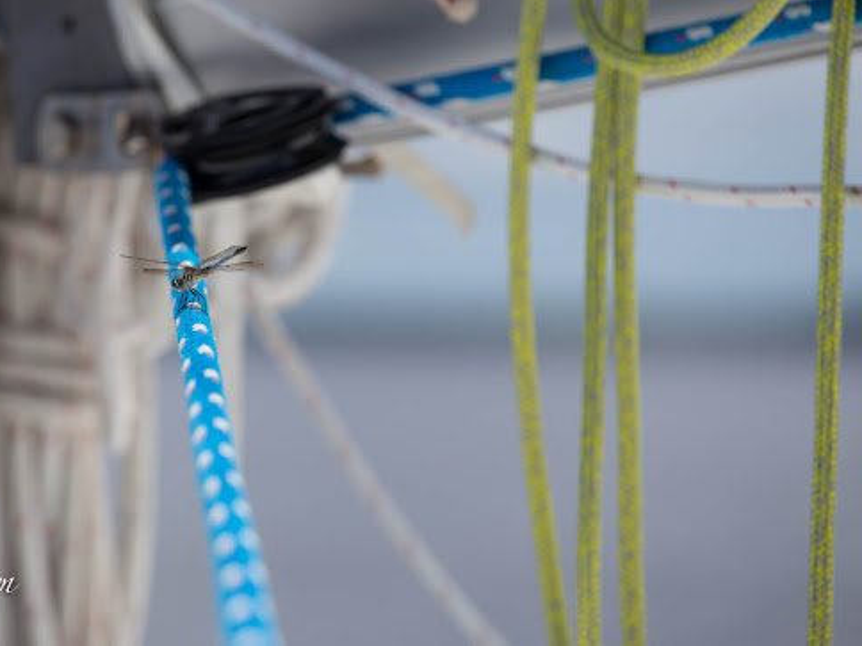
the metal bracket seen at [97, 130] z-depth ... 897 mm
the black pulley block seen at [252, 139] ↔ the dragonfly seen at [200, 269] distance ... 211 mm
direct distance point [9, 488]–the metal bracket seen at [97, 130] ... 245 mm
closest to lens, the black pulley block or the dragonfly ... The dragonfly
